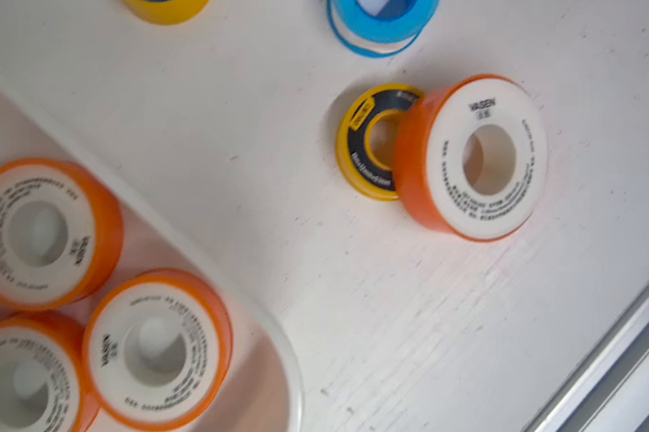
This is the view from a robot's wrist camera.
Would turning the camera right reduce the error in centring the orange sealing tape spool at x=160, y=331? no
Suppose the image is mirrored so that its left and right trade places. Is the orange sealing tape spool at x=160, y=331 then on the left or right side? right
